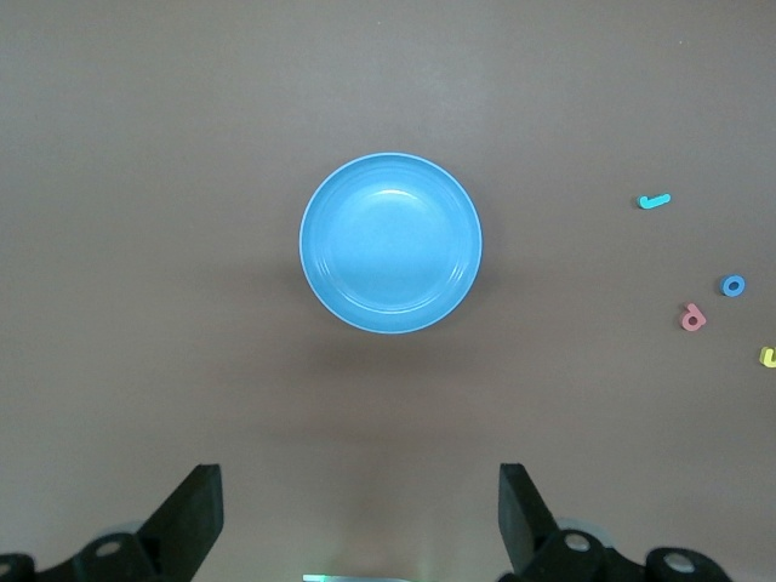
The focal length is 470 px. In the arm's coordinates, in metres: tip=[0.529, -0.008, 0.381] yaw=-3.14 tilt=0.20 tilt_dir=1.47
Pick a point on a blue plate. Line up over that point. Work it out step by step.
Blue plate: pixel (391, 243)
Going straight down, the gripper lands at: (389, 255)
Offset right in the picture ≈ 0.002 m
Offset up in the picture ≈ 0.014 m
Picture right, in the arm's axes = (cos(yaw), sin(yaw)) = (cos(-3.14), sin(-3.14)) = (-1.000, -0.002)
Picture up, in the arm's axes = (-sin(yaw), cos(yaw)) = (0.002, -1.000)
Move = offset right × picture right + offset up × picture up = 0.002 × (-1.000, -0.002) + 0.014 × (0.002, -1.000) = (-0.002, -0.014) m
Target = tip + move = (0.529, -0.008) + (-0.002, -0.014) = (0.527, -0.022) m
Distance to move = √((-0.002)² + (-0.014)²) = 0.014 m
Lined up before moving (within 0.02 m)? 0.014 < 0.02, so yes
